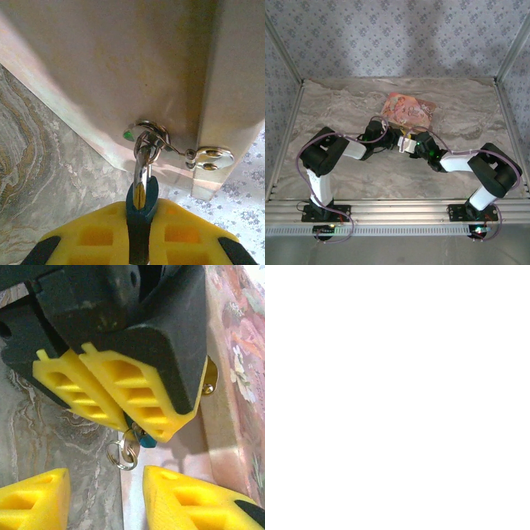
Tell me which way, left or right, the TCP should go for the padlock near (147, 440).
right

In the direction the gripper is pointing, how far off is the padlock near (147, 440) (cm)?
1.3 cm

